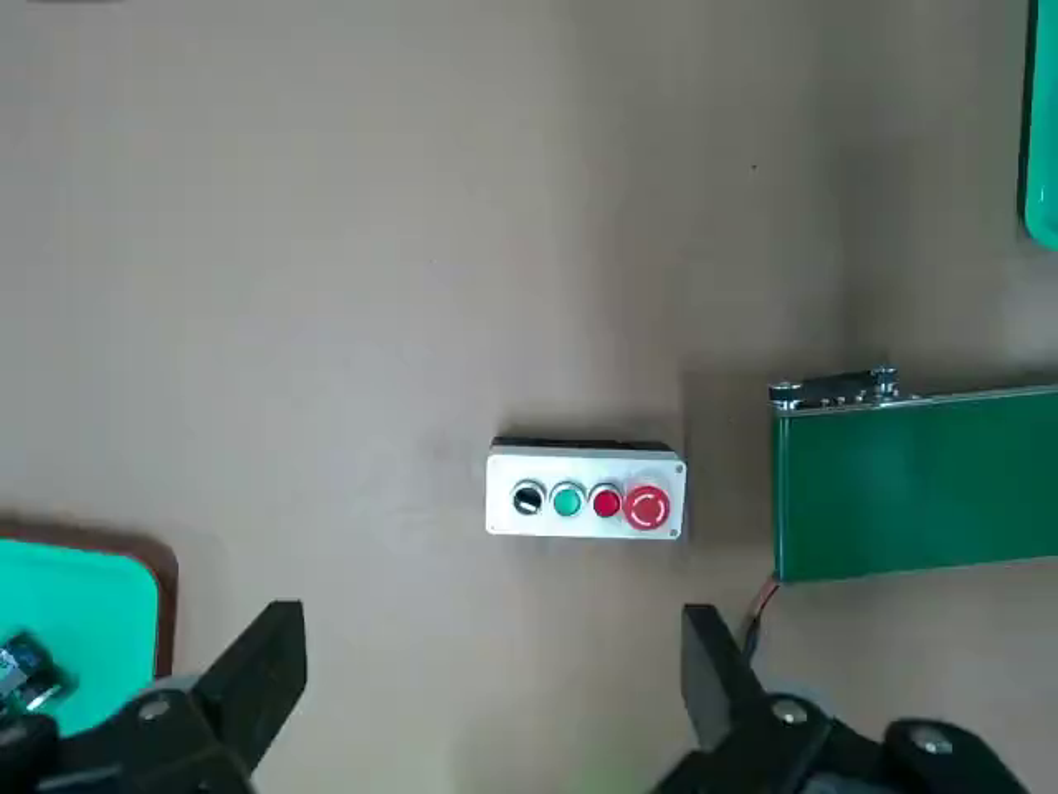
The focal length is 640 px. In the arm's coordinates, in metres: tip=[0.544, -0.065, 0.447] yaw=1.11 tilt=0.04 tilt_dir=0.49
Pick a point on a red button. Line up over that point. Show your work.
Red button: pixel (648, 508)
Going straight down, the gripper lands at: (514, 387)
Error right in the image ≈ 0.111 m
Error up in the image ≈ -0.091 m
Image right, in the arm's axes = (cos(yaw), sin(yaw)) = (cos(1.11), sin(1.11)) = (0.445, 0.896)
Image up, in the arm's axes = (-sin(yaw), cos(yaw)) = (-0.896, 0.445)
Move = error right * image right + error up * image up = 0.111 * (0.445, 0.896) + (-0.091) * (-0.896, 0.445) = (0.131, 0.059) m
Goal = tip + move = (0.544, -0.065) + (0.131, 0.059) = (0.675, -0.006) m
Distance to move = sqrt(0.131^2 + 0.059^2) = 0.144 m
Already lined up (within 0.02 m)? 0.144 >= 0.02, so no
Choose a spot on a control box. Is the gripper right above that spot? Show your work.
Control box: pixel (559, 488)
Going straight down, the gripper lands at: (514, 387)
Error right in the image ≈ 0.038 m
Error up in the image ≈ -0.077 m
Image right, in the arm's axes = (cos(yaw), sin(yaw)) = (cos(1.11), sin(1.11)) = (0.445, 0.896)
Image up, in the arm's axes = (-sin(yaw), cos(yaw)) = (-0.896, 0.445)
Move = error right * image right + error up * image up = 0.038 * (0.445, 0.896) + (-0.077) * (-0.896, 0.445) = (0.086, 0.000) m
Goal = tip + move = (0.544, -0.065) + (0.086, 0.000) = (0.630, -0.065) m
Distance to move = sqrt(0.086^2 + 0.000^2) = 0.086 m
Lined up (within 0.02 m)? 0.086 >= 0.02, so no
